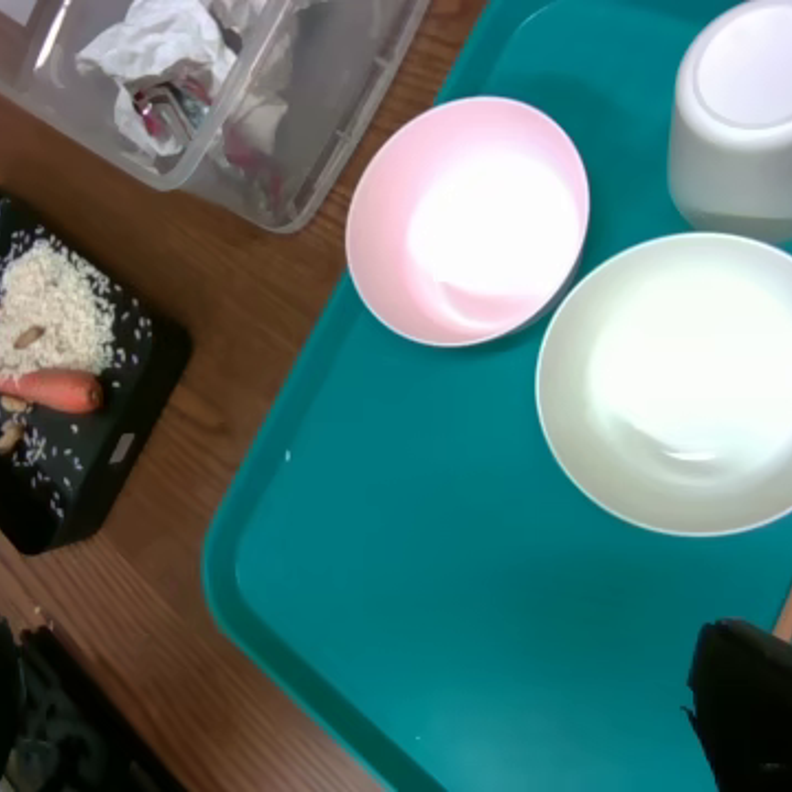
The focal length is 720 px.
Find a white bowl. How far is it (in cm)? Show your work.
Position in the image: (700, 386)
Endpoints: (701, 234), (701, 535)
Size in pixels = 535 − 234 = 301 px
True size ≈ 11.9 cm
Depth = focal length × true size / size in pixels = 720 × 11.9 / 301 = 28.5 cm
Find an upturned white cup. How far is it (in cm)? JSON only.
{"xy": [768, 111], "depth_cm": 24.3}
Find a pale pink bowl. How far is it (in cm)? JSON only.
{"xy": [467, 221], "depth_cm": 37.1}
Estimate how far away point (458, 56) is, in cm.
37.3
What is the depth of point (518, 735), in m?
0.341
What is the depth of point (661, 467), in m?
0.314
